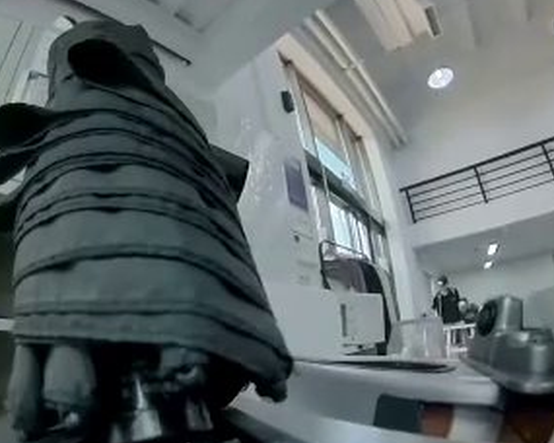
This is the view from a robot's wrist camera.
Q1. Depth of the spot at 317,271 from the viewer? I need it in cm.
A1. 220.0

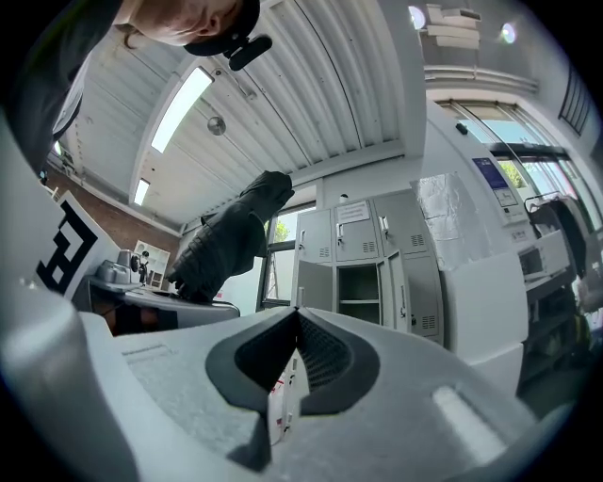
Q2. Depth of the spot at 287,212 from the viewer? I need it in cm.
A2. 230.0

